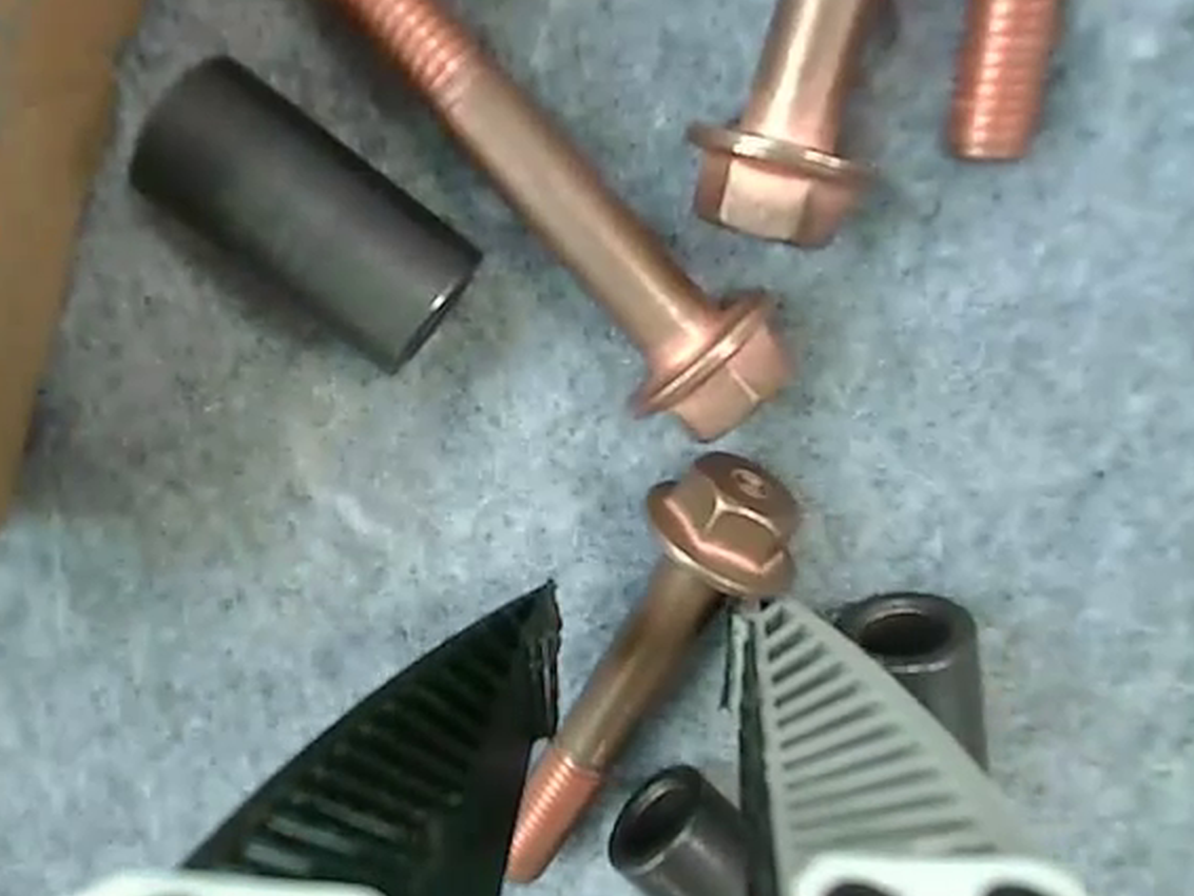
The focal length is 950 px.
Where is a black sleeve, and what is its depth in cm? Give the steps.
Pixel: (298, 211)
Edge pixels: (156, 103), (445, 311)
Apparent size = √((445 − 156)² + (311 − 103)²) = 356 px
True size ≈ 3.5 cm
Distance from the camera = focal length × true size ÷ apparent size = 950 × 3.5 ÷ 356 = 9.3 cm
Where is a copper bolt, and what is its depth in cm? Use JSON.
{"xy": [667, 633], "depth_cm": 12.3}
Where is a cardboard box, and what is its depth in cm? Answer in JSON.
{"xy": [1, 228], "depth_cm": 9.7}
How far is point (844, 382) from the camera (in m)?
0.115
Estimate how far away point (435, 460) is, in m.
0.123
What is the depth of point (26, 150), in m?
0.095
